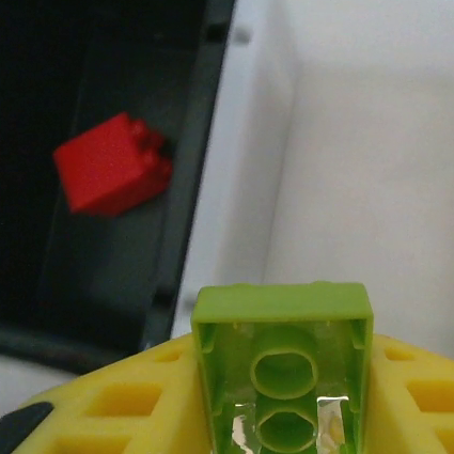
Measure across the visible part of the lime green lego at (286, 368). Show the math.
True size ≈ 3.0 cm
Edges: (200, 368), (368, 368)
Apparent size = 368 - 200 = 168 px
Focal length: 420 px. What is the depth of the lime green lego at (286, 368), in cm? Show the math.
Depth = focal length × true size / apparent size = 420 × 3.0 / 168 = 7.5 cm
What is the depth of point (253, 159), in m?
0.151
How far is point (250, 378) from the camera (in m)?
0.078
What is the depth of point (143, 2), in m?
0.180
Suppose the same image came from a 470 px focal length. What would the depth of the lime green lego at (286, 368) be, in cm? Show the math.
Depth = focal length × true size / apparent size = 470 × 3.0 / 168 = 8.4 cm
